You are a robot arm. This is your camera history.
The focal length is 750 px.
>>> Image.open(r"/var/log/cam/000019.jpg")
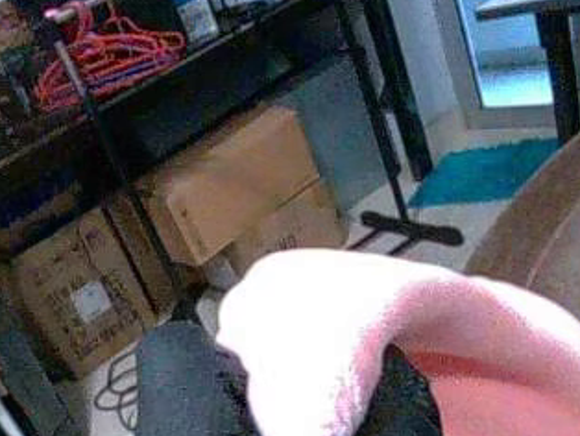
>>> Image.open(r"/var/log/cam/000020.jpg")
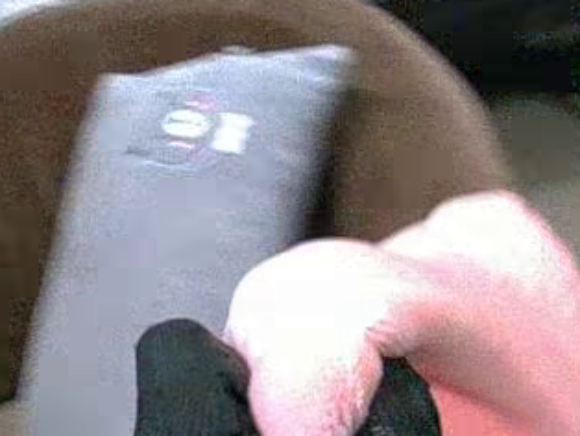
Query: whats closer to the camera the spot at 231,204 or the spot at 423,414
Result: spot at 423,414
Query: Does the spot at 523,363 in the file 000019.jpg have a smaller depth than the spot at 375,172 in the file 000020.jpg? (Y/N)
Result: Y
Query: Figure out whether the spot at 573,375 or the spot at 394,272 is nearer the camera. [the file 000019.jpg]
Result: spot at 394,272
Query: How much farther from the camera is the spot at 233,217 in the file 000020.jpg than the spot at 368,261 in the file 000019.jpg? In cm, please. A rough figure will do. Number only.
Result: 45
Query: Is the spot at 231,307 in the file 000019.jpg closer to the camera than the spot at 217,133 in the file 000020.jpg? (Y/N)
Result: Y
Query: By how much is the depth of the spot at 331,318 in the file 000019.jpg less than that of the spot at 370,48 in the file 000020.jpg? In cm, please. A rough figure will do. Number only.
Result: 56
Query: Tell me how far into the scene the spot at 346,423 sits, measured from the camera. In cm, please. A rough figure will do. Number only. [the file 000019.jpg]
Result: 7
